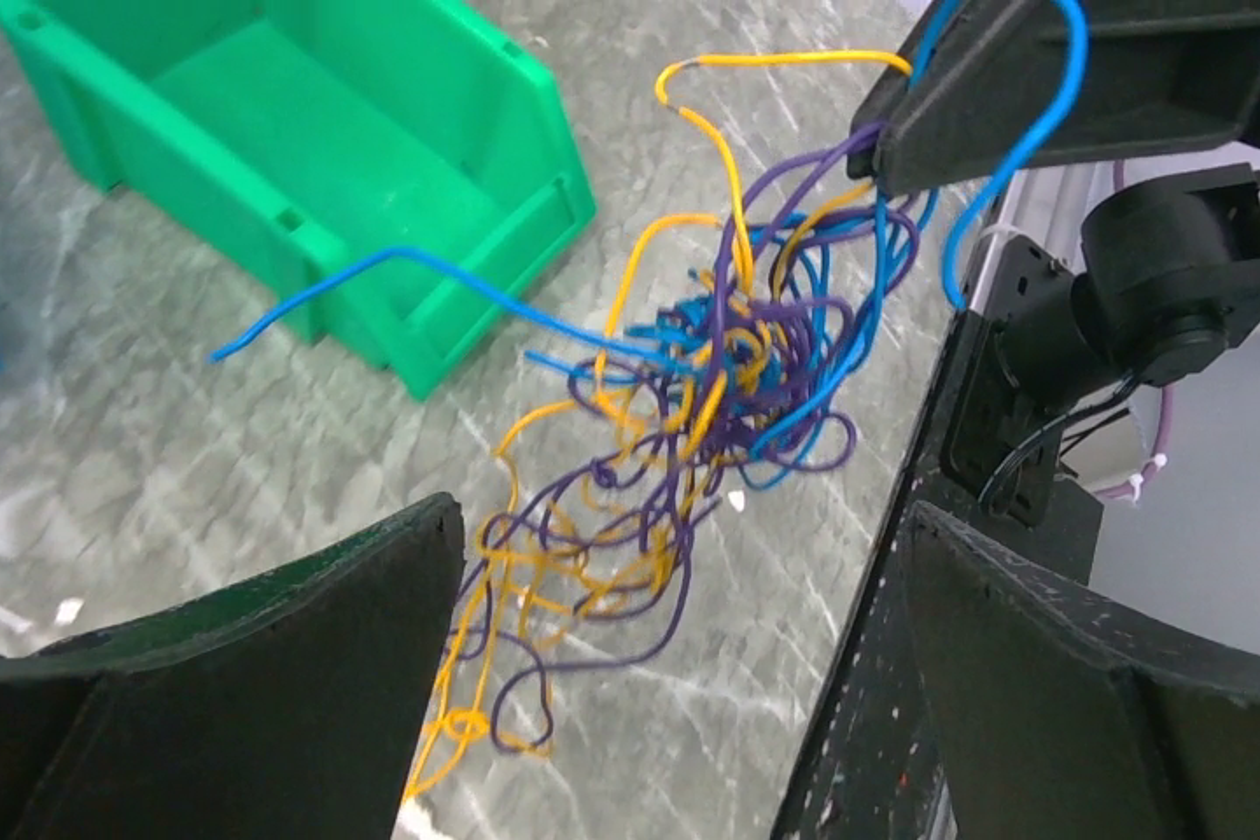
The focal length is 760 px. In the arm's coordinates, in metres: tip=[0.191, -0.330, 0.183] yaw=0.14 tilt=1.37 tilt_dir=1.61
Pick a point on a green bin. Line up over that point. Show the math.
Green bin: at (335, 130)
Where the gripper would land: (515, 648)
Offset right in the picture ≈ -0.108 m
Offset up in the picture ≈ 0.209 m
Picture right, in the arm's axes = (cos(yaw), sin(yaw)) = (cos(0.14), sin(0.14)) = (0.990, 0.140)
Picture up, in the arm's axes = (-sin(yaw), cos(yaw)) = (-0.140, 0.990)
Move = offset right · picture right + offset up · picture up = -0.108 · (0.990, 0.140) + 0.209 · (-0.140, 0.990) = (-0.136, 0.192) m
New position = tip + move = (0.191, -0.330) + (-0.136, 0.192) = (0.055, -0.138) m
Distance to move = √((-0.136)² + 0.192²) = 0.235 m
Already lined up (within 0.02 m)? 0.235 ≥ 0.02, so no
